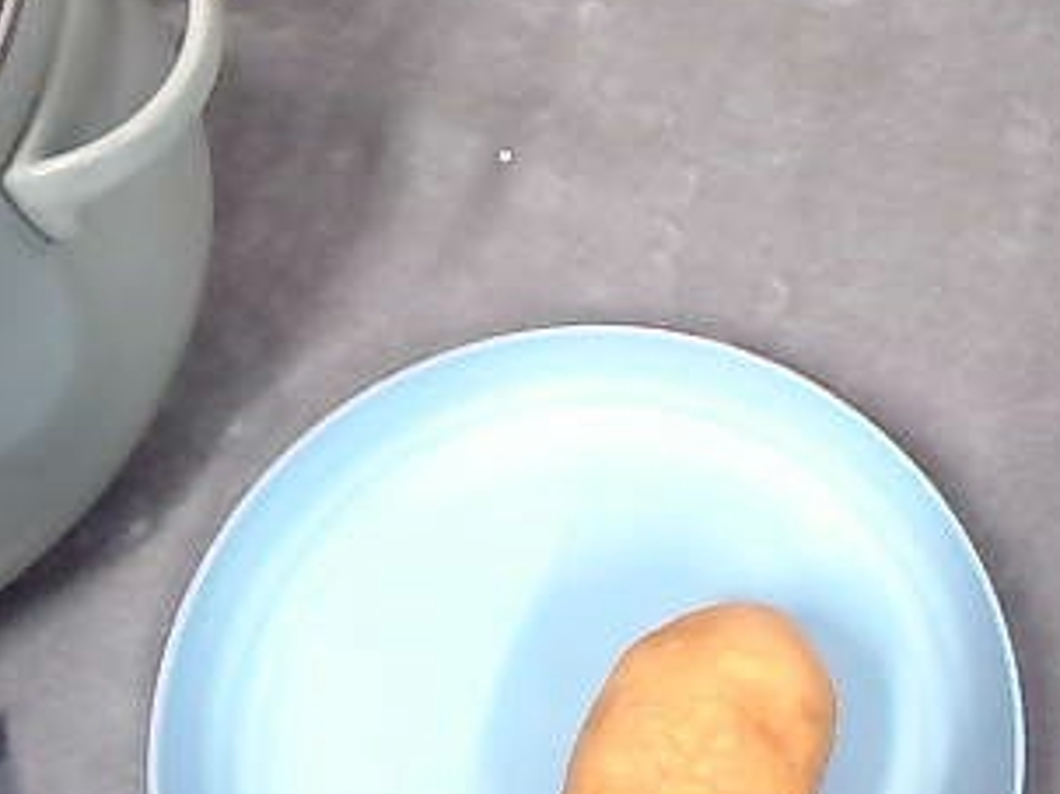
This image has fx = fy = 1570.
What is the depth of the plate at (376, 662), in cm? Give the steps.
Actual span ≈ 19.9 cm
Edges: (148, 757), (1023, 757)
Apparent span = 1023 − 148 = 875 px
Depth = focal length × actual span / apparent span = 1570 × 19.9 / 875 = 35.7 cm
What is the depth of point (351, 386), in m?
0.428
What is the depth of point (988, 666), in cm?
36.3
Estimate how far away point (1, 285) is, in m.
0.331
